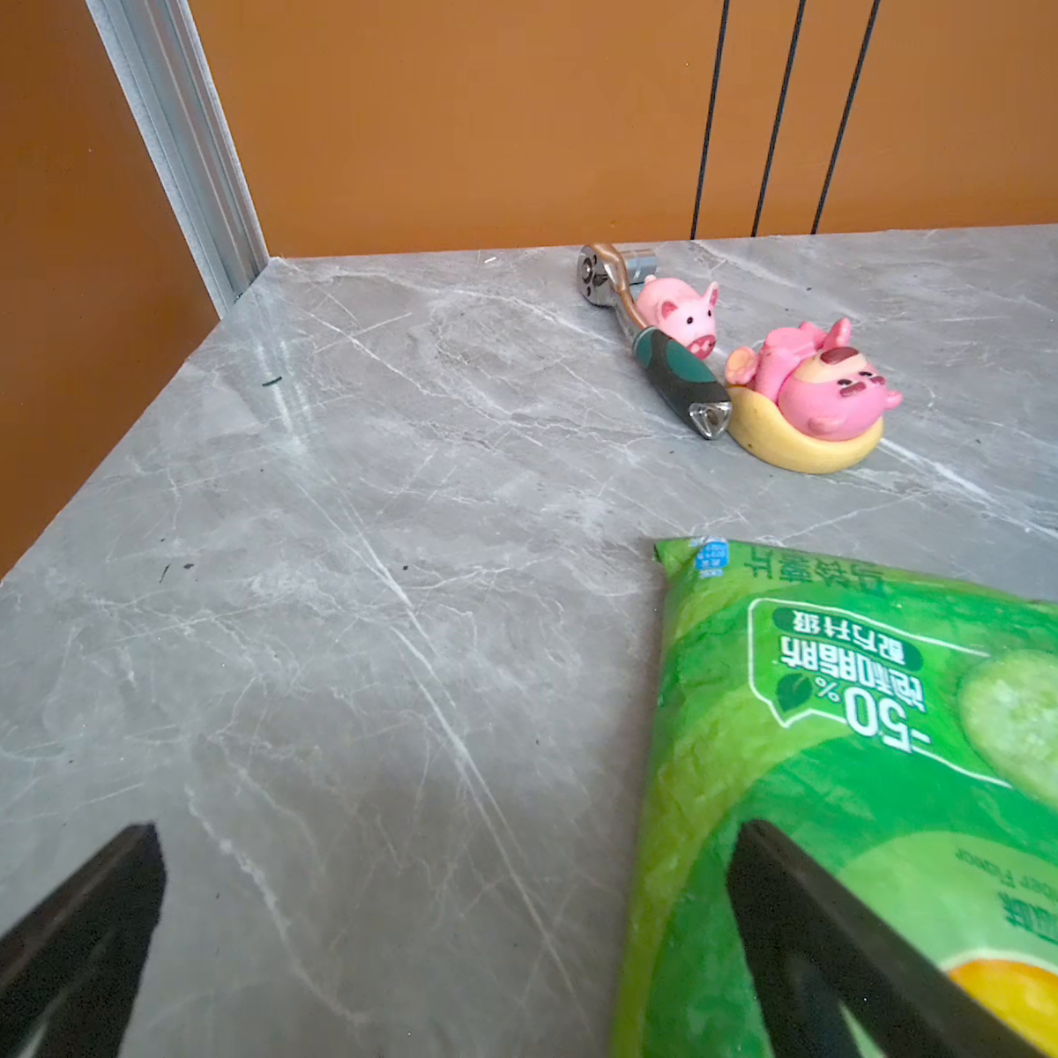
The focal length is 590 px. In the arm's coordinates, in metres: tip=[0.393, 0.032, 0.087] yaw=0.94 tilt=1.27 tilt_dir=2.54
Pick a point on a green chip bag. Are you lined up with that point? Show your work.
Green chip bag: at (1042, 773)
Where the gripper would land if it went straight down: (478, 973)
Gap right in the picture ≈ 0.140 m
Gap up in the picture ≈ 0.028 m
Picture right, in the arm's axes = (cos(yaw), sin(yaw)) = (cos(0.94), sin(0.94)) = (0.590, 0.808)
Picture up, in the arm's axes = (-sin(yaw), cos(yaw)) = (-0.808, 0.590)
Move = gap right × picture right + gap up × picture up = 0.140 × (0.590, 0.808) + 0.028 × (-0.808, 0.590) = (0.060, 0.130) m
Target = tip + move = (0.393, 0.032) + (0.060, 0.130) = (0.453, 0.162) m
Distance to move = √(0.060² + 0.130²) = 0.143 m
Lined up (within 0.02 m)? 0.143 ≥ 0.02, so no
